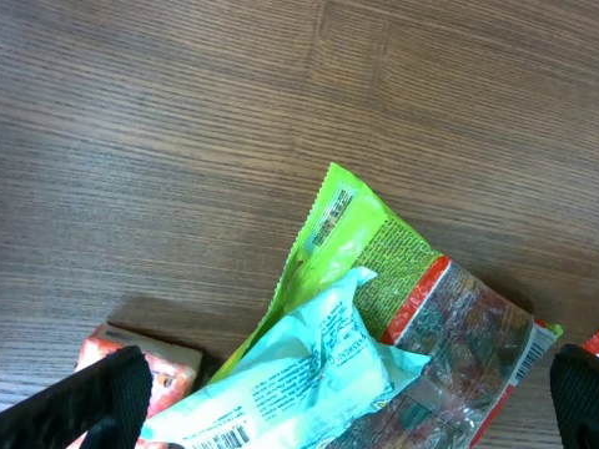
From the hand camera's perspective, the pale teal pouch located at (317,376) is offset from the gripper centerline by 7 cm down.
The lateral move that lines the hand up with the green packet located at (433,313) is 4 cm right.
The range from the camera to the pale teal pouch located at (317,376) is 18 cm.
Depth-wise, along the approach, the green packet located at (433,313) lies in front of the fingers by 11 cm.
